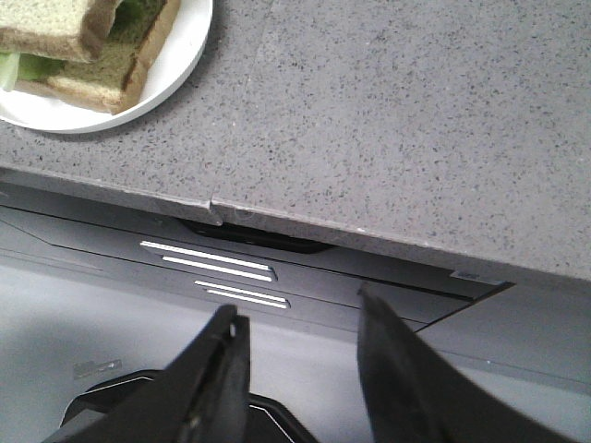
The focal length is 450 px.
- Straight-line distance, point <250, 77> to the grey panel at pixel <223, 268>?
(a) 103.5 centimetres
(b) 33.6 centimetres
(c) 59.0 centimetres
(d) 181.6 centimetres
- b
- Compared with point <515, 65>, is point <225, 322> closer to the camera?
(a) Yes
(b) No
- a
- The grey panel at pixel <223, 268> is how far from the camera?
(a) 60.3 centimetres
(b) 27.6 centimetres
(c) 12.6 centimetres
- a
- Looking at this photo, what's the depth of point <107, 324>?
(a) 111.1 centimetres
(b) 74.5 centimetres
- a
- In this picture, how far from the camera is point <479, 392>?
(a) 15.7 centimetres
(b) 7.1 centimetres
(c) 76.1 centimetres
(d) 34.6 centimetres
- b
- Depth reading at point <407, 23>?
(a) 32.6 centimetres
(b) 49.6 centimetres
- a
